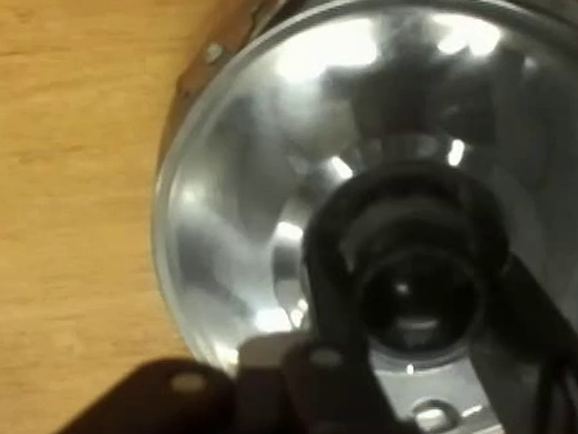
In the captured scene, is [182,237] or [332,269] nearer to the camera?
[332,269]

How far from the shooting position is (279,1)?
0.566ft

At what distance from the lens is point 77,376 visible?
0.940 feet

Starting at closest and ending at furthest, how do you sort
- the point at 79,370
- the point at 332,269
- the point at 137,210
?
the point at 332,269 < the point at 137,210 < the point at 79,370

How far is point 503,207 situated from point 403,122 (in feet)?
0.082

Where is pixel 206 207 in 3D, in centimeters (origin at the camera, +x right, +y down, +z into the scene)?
(-1.6, -0.2, 17.9)

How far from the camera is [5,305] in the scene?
0.905 ft

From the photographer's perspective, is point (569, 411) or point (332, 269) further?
point (332, 269)

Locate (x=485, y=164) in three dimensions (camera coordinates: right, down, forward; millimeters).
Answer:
(36, -10, 175)

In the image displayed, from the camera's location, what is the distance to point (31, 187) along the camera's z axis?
0.260m

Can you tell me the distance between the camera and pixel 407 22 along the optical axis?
6.59 inches

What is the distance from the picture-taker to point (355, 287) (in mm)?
153

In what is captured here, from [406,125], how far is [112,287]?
130 millimetres

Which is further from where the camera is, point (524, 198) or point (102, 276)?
point (102, 276)

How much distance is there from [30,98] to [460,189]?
13.0 centimetres

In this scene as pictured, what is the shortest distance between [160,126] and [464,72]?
0.106 meters

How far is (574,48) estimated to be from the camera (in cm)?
17.1

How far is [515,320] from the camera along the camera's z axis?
15.5 cm

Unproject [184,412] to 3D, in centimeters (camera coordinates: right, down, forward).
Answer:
(-1.3, 2.4, 11.3)

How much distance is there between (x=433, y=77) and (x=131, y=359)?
152 millimetres

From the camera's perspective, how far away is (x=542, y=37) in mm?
169

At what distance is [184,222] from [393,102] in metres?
0.046

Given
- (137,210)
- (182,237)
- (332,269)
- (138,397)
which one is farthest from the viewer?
(137,210)
